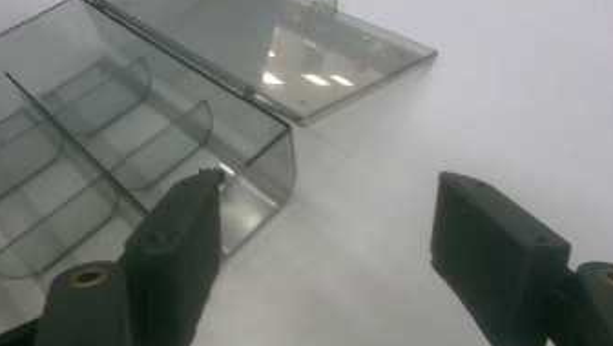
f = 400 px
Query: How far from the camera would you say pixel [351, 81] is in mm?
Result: 242 mm
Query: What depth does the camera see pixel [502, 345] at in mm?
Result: 75 mm
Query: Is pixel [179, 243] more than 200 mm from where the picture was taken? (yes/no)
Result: No
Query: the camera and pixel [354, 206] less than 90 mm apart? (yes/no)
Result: No
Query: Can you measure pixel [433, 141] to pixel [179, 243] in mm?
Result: 169 mm
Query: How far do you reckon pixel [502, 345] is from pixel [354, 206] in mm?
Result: 116 mm
